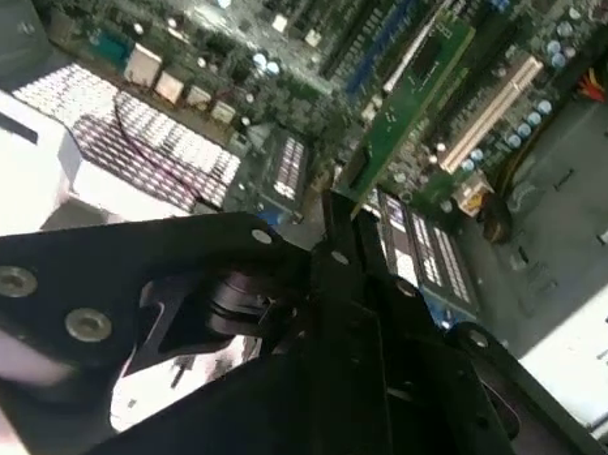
- How far off is pixel <97, 117> from whoever took this picture, in millimetres?
- 272 mm
- Which is further into the scene, pixel <222, 117> or pixel <20, 372>?
- pixel <222, 117>
- Find the depth of pixel <102, 56>. In millimetres, please.
- 324 mm
- Calculate the distance from pixel <201, 82> to pixel <102, 56>. In millimetres, please.
- 62 mm
